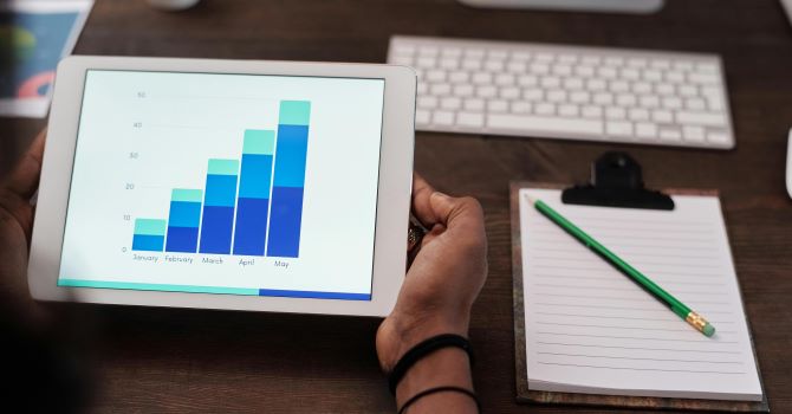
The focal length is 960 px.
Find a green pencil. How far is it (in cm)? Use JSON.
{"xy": [625, 270], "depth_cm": 67.6}
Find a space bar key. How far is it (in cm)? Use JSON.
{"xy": [545, 124], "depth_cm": 74.9}
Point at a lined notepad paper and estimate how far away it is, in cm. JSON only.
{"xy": [623, 315], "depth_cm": 66.1}
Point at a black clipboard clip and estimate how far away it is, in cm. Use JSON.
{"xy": [616, 186], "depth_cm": 72.0}
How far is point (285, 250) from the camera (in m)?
0.628
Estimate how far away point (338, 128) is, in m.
0.645
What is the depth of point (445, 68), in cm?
77.6
